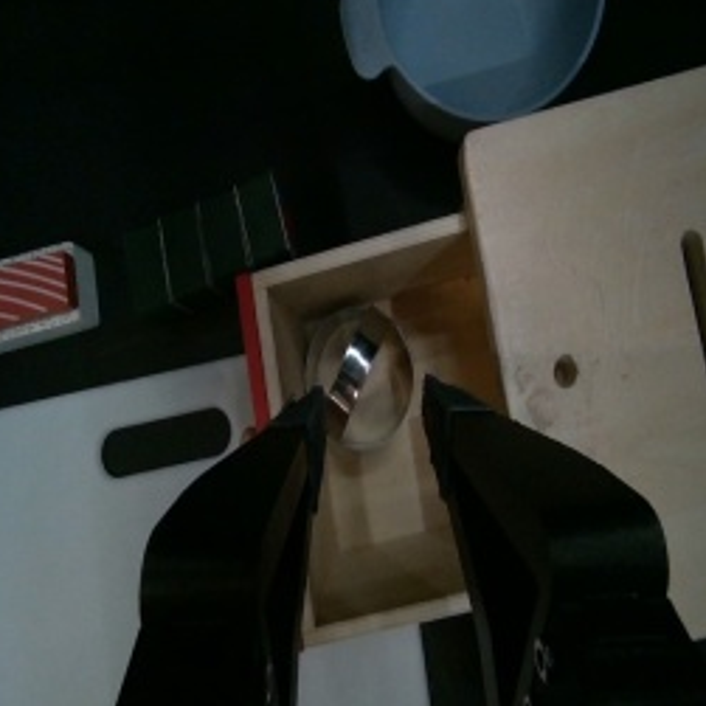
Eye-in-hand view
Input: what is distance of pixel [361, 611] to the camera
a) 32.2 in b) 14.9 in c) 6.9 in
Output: c
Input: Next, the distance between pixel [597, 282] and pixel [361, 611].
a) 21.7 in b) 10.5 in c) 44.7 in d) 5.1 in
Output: d
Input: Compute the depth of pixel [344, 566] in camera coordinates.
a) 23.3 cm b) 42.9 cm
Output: a
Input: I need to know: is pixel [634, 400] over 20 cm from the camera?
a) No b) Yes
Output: a
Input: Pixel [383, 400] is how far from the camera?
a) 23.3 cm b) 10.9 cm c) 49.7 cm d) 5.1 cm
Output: a
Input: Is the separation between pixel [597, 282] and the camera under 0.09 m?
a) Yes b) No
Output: b
